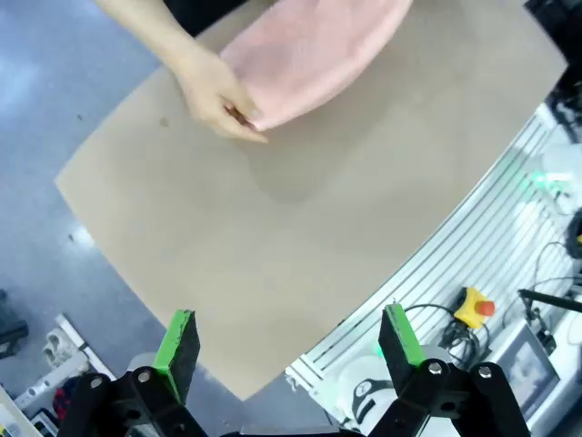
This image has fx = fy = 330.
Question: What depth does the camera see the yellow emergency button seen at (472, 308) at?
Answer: The estimated depth of the yellow emergency button seen at (472, 308) from the camera is 68.7 centimetres.

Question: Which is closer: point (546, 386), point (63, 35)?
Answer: Comparing point (546, 386) with point (63, 35), the nearer to the camera is point (546, 386).

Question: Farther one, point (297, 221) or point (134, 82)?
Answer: In this photo, of point (297, 221) and point (134, 82), the more distant one is point (134, 82).

